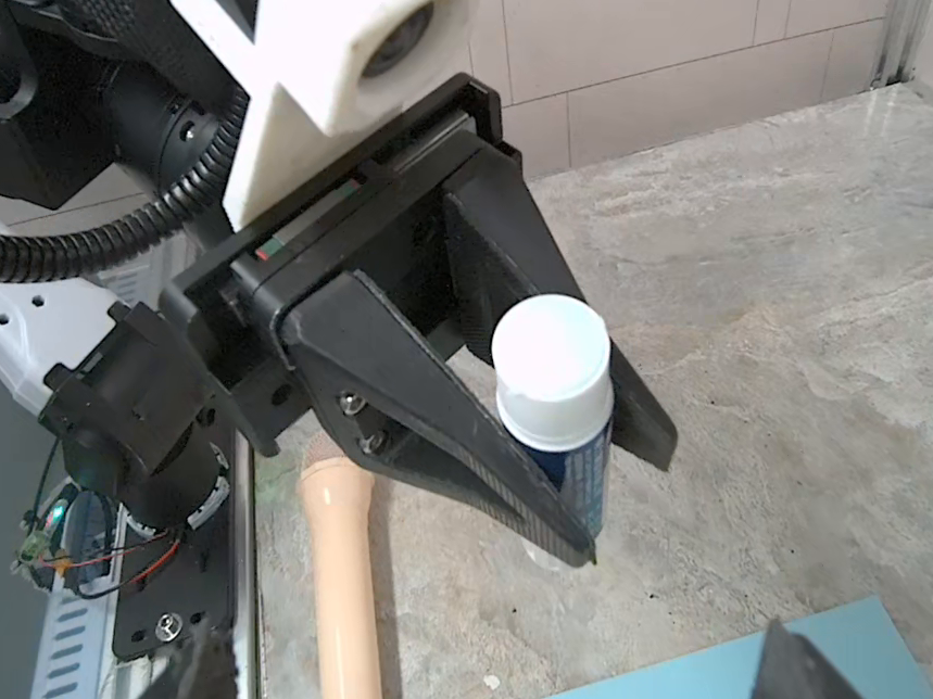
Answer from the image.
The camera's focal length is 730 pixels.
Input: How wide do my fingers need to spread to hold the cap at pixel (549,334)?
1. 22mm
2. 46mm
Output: 1.
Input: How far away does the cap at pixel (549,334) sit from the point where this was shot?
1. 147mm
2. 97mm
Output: 1.
